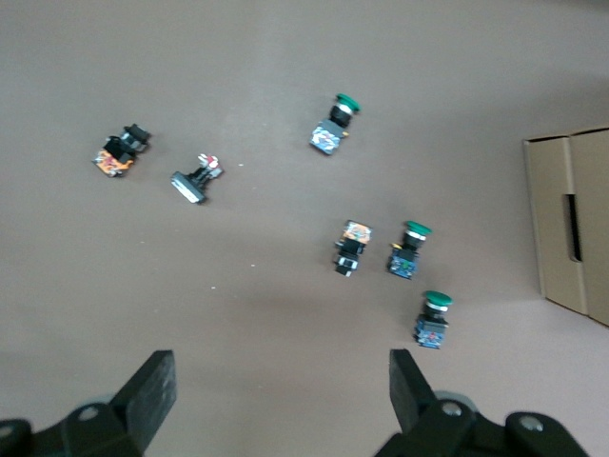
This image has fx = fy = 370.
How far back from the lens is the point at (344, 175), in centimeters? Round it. 52 centimeters, roughly.
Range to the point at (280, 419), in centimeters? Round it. It's about 57 centimeters away.
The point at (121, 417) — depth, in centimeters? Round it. The point at (121, 417) sits about 11 centimeters away.
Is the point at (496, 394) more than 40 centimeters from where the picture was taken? Yes
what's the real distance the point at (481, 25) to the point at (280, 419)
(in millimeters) Around 642 millimeters.
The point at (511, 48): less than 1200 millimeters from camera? Yes
